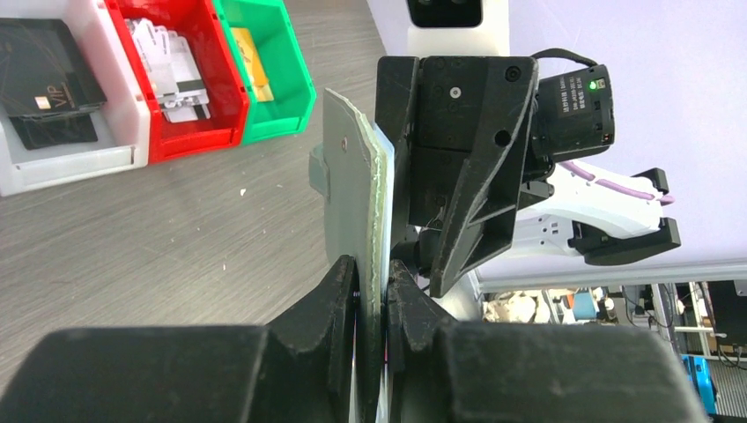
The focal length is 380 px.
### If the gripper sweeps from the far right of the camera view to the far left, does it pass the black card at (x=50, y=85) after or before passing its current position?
after

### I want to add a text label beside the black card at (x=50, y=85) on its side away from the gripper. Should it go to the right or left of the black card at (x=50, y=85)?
left

